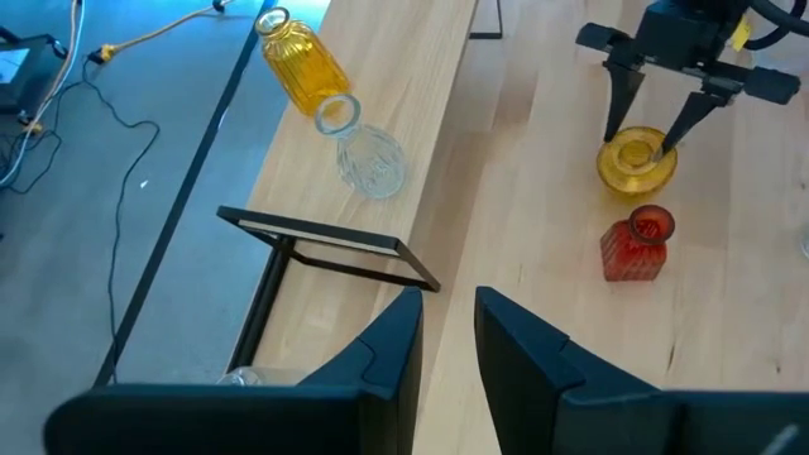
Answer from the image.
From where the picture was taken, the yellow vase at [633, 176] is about 422 mm away.
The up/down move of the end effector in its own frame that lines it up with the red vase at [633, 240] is 82 mm down.
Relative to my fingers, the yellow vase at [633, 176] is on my right.
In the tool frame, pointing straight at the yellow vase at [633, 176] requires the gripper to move down.
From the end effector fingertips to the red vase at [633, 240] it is 335 mm.
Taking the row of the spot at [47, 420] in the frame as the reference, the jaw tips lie above it.
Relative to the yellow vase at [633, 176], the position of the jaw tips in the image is lower.
